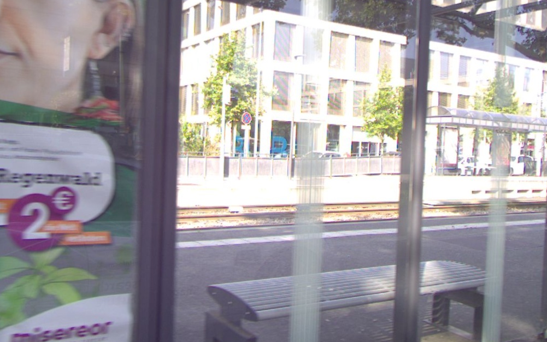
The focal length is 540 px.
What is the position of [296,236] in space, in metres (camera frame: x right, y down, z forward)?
(0.28, 0.77, 6.66)

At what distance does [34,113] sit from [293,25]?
1134 mm

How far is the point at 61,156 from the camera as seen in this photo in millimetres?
1825

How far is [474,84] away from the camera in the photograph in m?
47.4

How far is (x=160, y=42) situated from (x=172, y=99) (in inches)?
8.3

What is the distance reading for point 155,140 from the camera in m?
1.99

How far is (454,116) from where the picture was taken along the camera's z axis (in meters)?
23.6

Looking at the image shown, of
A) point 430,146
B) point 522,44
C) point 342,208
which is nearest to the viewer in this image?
point 522,44

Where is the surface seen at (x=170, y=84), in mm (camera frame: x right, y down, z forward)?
(-403, -322, 2070)

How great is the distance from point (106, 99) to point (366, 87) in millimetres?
47285

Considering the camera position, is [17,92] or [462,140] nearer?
[17,92]

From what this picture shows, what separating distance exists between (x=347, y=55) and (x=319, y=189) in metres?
45.1

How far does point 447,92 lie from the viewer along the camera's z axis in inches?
2122

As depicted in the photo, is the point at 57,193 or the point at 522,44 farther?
the point at 522,44

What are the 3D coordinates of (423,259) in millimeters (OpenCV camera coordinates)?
(1537, 875, 5700)

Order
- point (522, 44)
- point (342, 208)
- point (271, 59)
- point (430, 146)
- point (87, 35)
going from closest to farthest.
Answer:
point (87, 35), point (522, 44), point (342, 208), point (430, 146), point (271, 59)

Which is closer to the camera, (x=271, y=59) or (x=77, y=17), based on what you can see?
(x=77, y=17)

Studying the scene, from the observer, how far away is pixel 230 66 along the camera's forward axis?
31980 mm

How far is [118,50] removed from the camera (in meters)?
1.92

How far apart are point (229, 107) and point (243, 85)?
149 cm

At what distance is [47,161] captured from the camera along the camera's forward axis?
1.82 meters

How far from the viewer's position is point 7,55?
1.73 metres

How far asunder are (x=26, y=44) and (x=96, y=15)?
0.26 meters
